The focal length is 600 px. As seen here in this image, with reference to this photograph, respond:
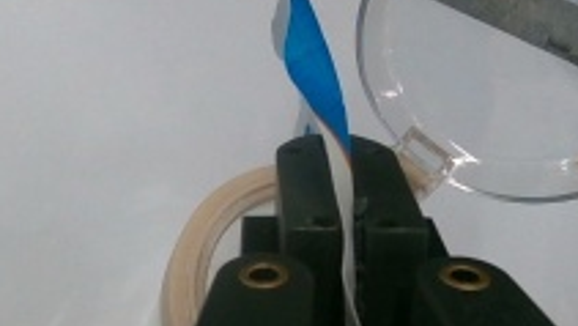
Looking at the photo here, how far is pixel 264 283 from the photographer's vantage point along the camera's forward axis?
78 millimetres

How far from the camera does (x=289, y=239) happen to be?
0.091m

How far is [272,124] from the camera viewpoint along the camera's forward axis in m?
0.296

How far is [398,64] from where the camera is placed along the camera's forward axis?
0.162m

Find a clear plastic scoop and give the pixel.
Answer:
[532,36]

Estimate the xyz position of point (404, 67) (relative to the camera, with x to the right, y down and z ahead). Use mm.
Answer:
(31, -26, 162)

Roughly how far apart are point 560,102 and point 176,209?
25.0cm

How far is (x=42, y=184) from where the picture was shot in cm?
24.6

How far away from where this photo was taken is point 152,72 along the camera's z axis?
0.290m

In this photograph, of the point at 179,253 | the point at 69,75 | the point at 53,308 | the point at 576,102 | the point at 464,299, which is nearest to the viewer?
the point at 464,299

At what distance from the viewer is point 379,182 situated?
107 mm

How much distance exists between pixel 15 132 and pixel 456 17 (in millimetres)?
265

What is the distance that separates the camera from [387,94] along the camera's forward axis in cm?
16.5

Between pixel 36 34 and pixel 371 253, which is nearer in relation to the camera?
pixel 371 253

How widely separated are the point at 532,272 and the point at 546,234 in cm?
2.7

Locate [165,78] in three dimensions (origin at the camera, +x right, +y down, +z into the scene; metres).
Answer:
(-0.060, -0.040, 0.291)

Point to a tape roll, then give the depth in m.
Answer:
[209,242], 0.155 m

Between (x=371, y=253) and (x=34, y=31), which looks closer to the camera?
(x=371, y=253)
